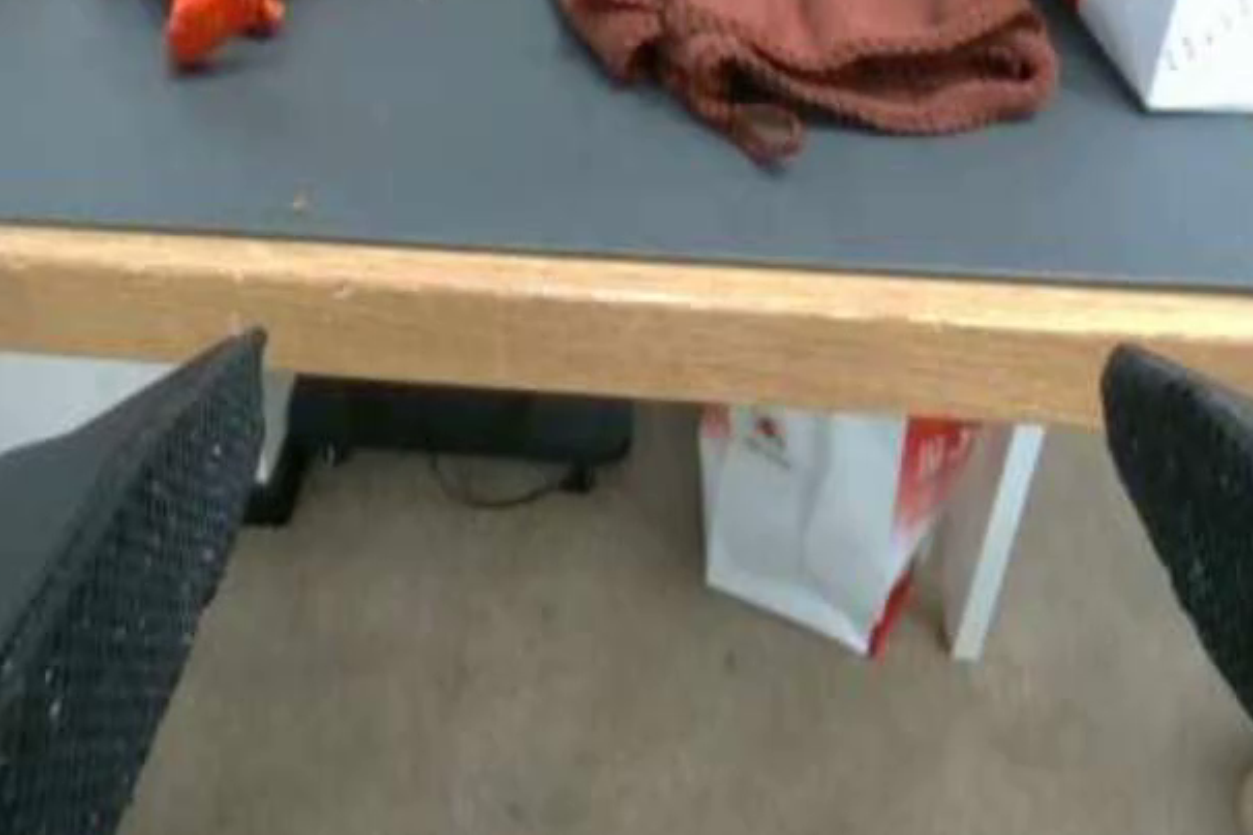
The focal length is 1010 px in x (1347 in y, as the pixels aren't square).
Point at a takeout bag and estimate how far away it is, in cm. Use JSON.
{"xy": [821, 501], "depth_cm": 107.6}
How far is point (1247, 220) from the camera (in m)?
0.249
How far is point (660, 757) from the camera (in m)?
1.055
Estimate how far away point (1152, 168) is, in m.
0.265
